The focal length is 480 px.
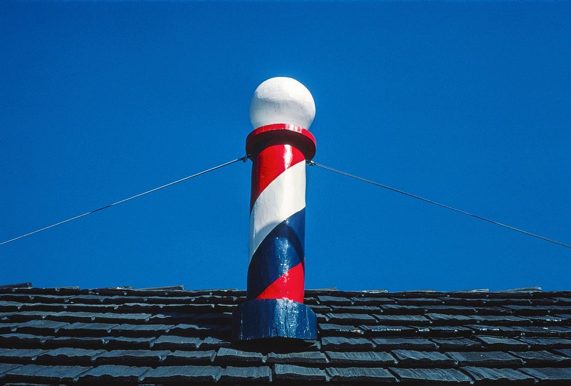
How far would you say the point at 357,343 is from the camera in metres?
2.66

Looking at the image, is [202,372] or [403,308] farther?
[403,308]

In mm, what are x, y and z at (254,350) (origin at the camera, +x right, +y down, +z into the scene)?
(-166, 837, 2580)

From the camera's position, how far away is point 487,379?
2395 millimetres

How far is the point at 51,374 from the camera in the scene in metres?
2.43

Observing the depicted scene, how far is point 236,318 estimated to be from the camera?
8.76ft

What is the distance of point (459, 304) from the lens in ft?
11.1

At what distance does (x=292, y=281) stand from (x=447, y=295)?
1451 millimetres

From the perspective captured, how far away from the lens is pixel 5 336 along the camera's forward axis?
2.80 metres

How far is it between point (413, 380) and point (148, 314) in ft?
5.51

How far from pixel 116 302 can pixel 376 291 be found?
1.85 m

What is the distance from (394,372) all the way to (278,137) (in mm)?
1549

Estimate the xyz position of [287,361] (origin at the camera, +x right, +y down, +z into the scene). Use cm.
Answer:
(1, 86, 248)

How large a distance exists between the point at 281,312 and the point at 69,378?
3.58 feet

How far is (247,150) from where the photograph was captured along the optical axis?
3230 millimetres

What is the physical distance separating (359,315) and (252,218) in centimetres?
92

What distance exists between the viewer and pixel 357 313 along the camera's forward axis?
312cm

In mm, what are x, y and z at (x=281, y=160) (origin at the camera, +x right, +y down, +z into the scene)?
(-23, -206, 3037)

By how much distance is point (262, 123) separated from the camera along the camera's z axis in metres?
3.21

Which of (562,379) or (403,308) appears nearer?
(562,379)
